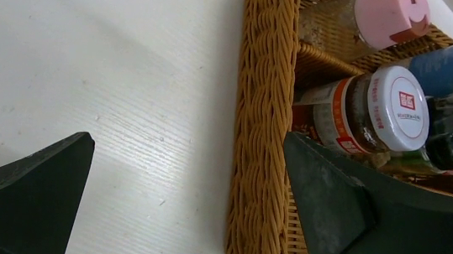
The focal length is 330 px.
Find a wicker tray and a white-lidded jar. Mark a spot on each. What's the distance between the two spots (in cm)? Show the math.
Wicker tray: at (266, 247), depth ≈ 20.2 cm
White-lidded jar: at (376, 113), depth ≈ 22.1 cm
Gap in the image plane ≈ 11.4 cm
Depth gap = 22.1 - 20.2 = 1.9 cm
Distance = sqrt(gap in the image plane^2 + depth gap^2) = sqrt(11.4^2 + 1.9^2) = 11.6 cm
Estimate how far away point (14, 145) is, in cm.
19.2
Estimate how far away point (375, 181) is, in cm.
8.5
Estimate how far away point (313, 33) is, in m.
0.28
